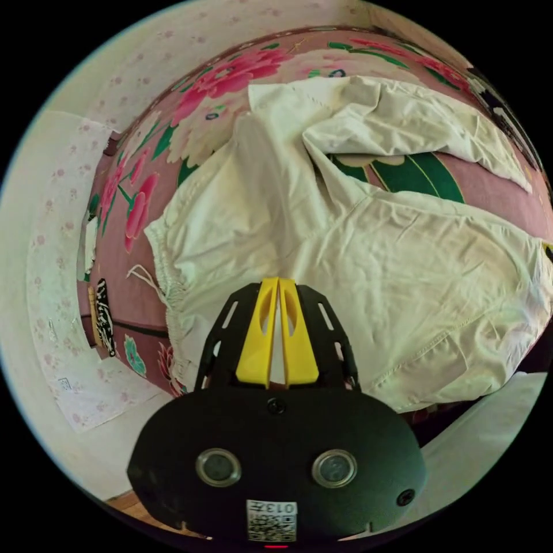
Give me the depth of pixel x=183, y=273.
It's about 211 mm away.
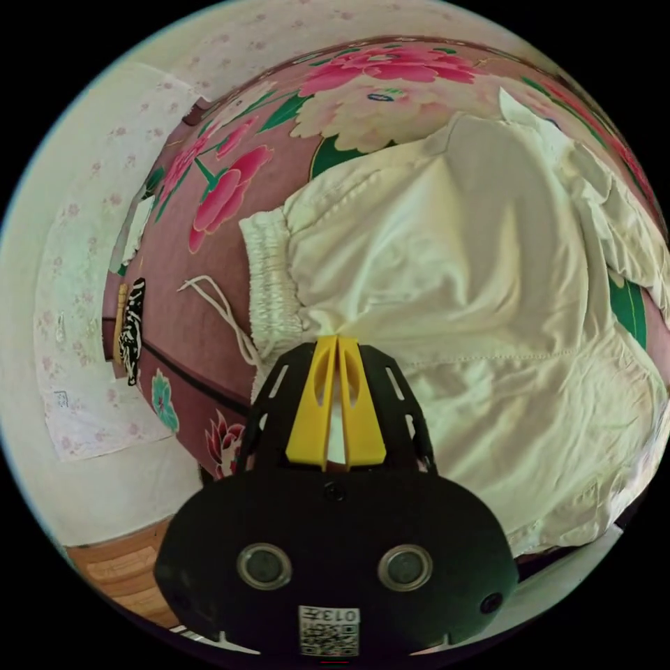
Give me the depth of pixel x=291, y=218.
It's about 177 mm away.
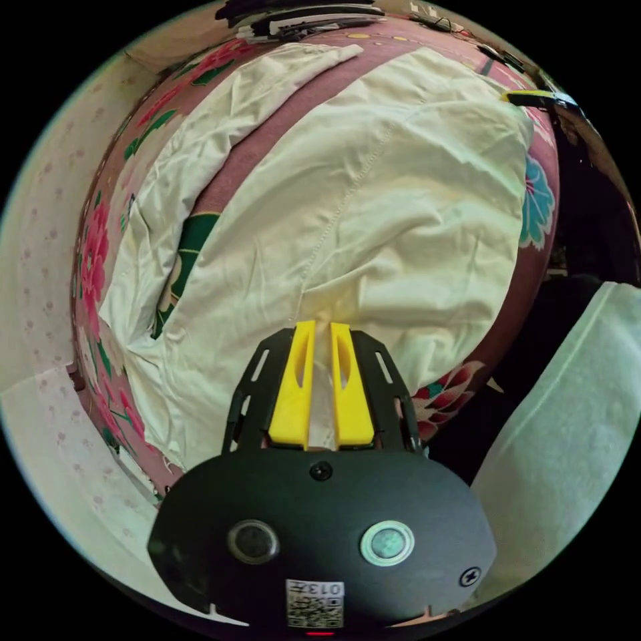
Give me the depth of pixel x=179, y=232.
It's about 186 mm away.
